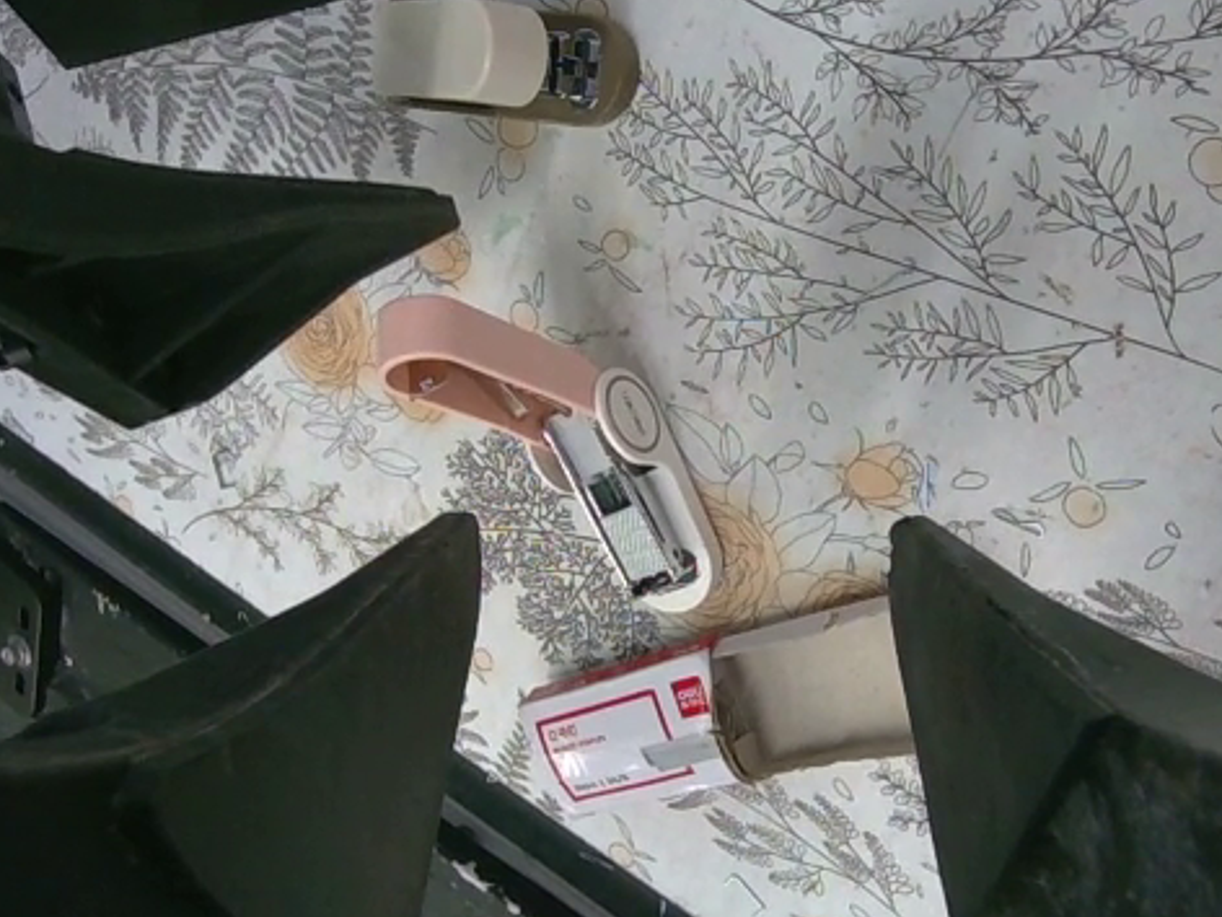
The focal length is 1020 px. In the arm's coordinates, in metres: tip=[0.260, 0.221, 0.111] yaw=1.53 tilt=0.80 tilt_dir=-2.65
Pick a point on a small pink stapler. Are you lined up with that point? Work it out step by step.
Small pink stapler: pixel (594, 428)
Going straight down, the gripper lands at: (895, 411)
Error right in the picture ≈ -0.070 m
Error up in the picture ≈ -0.007 m
Picture right, in the arm's axes = (cos(yaw), sin(yaw)) = (cos(1.53), sin(1.53)) = (0.041, 0.999)
Picture up, in the arm's axes = (-sin(yaw), cos(yaw)) = (-0.999, 0.041)
Move = error right × picture right + error up × picture up = -0.070 × (0.041, 0.999) + (-0.007) × (-0.999, 0.041) = (0.004, -0.070) m
Target = tip + move = (0.260, 0.221) + (0.004, -0.070) = (0.264, 0.151) m
Length of the move = √(0.004² + (-0.070)²) = 0.070 m
Lined up (within 0.02 m)? 0.070 ≥ 0.02, so no
